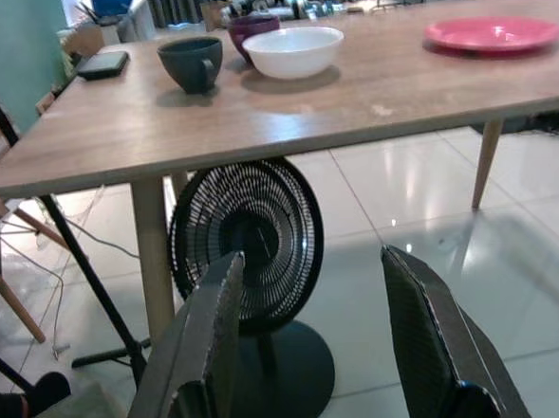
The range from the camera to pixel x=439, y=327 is 7.3 centimeters.
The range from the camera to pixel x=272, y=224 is 69.5 centimeters.
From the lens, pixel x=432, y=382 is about 7.2 centimeters away.
